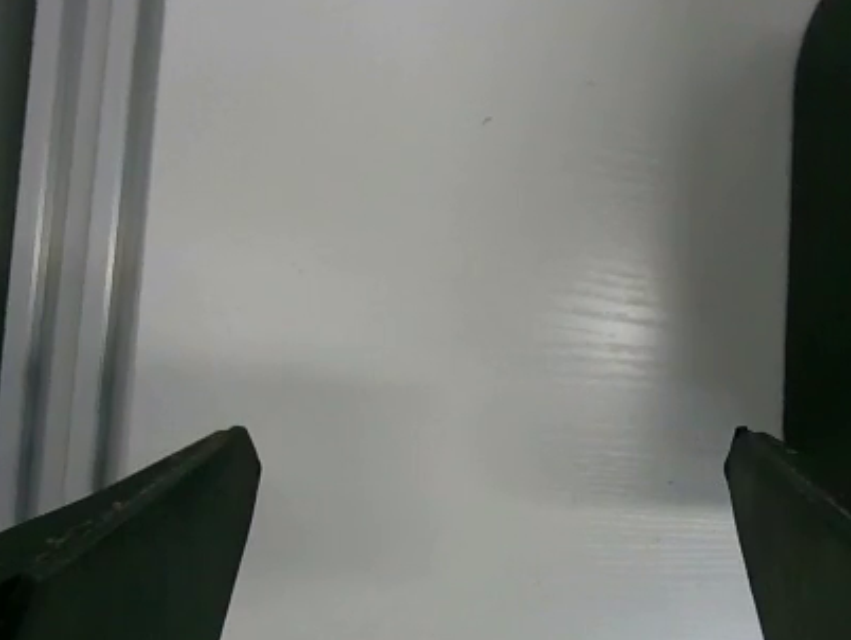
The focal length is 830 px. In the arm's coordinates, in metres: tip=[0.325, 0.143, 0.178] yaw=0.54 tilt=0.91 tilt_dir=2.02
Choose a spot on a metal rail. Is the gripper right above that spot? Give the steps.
Metal rail: at (85, 176)
Going straight down, the gripper lands at: (454, 409)
Error right in the picture ≈ -0.134 m
Error up in the picture ≈ 0.087 m
Picture right, in the arm's axes = (cos(yaw), sin(yaw)) = (cos(0.54), sin(0.54)) = (0.858, 0.514)
Picture up, in the arm's axes = (-sin(yaw), cos(yaw)) = (-0.514, 0.858)
Move = error right × picture right + error up × picture up = -0.134 × (0.858, 0.514) + 0.087 × (-0.514, 0.858) = (-0.160, 0.006) m
Goal = tip + move = (0.325, 0.143) + (-0.160, 0.006) = (0.165, 0.149) m
Length of the move = √((-0.160)² + 0.006²) = 0.160 m
Lined up (within 0.02 m)? 0.160 ≥ 0.02, so no
